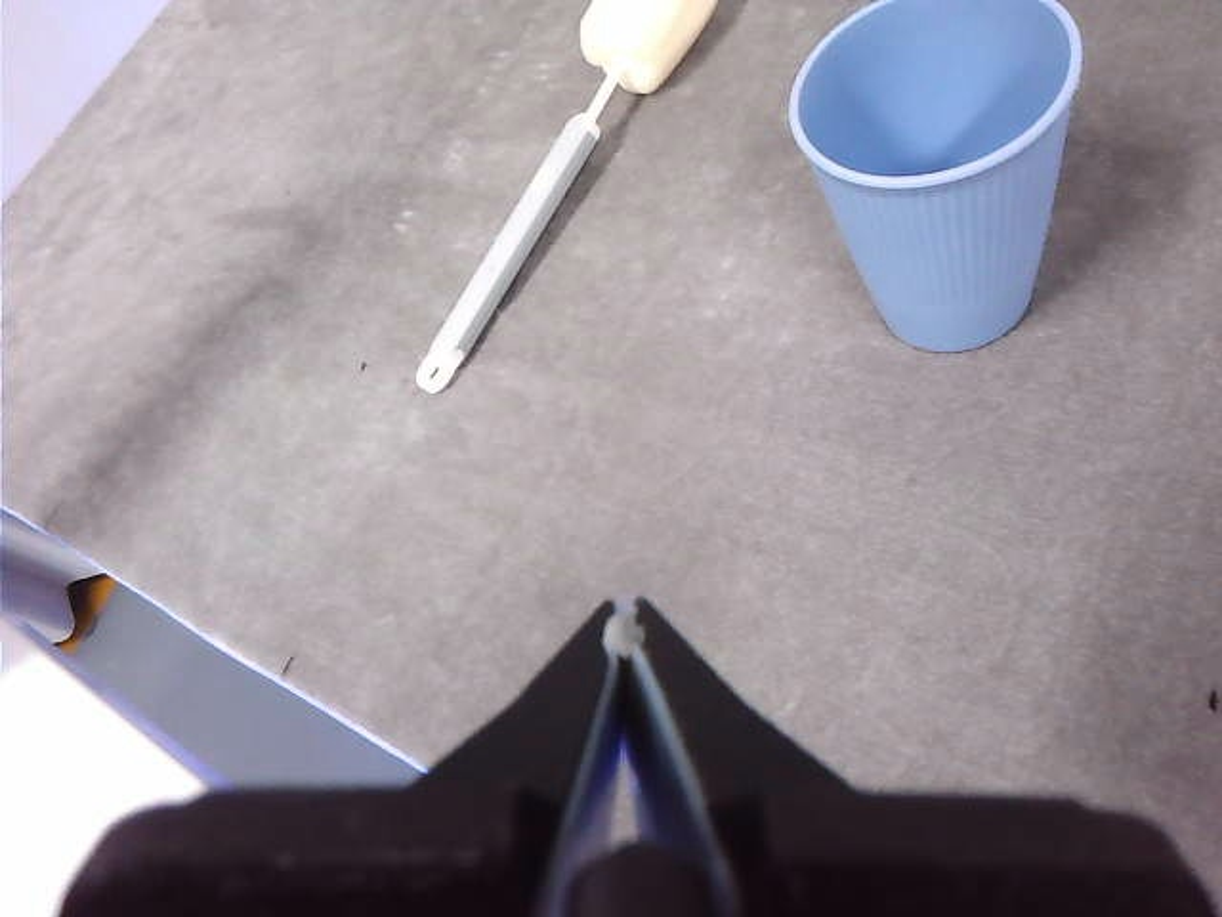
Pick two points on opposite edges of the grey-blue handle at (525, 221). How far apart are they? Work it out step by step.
Physical size ~ 16.9 cm
Opposite edges: (424, 389), (590, 117)
Size in the image = sqrt((590 - 424)**2 + (389 - 117)**2) = 319 px
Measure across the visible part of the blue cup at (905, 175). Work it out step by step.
Physical size ~ 7.0 cm
Opposite edges: (818, 175), (1056, 175)
Size in the image = 1056 - 818 = 238 px
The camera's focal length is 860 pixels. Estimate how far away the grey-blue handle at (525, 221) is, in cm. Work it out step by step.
Depth = focal length * physical size / size in the image = 860 * 16.9 / 319 = 45.6 cm
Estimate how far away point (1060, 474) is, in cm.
29.7
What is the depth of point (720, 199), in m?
0.417
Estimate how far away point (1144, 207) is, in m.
0.330
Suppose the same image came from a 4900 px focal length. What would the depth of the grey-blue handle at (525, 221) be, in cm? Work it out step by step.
Depth = focal length * physical size / size in the image = 4900 * 16.9 / 319 = 259.6 cm
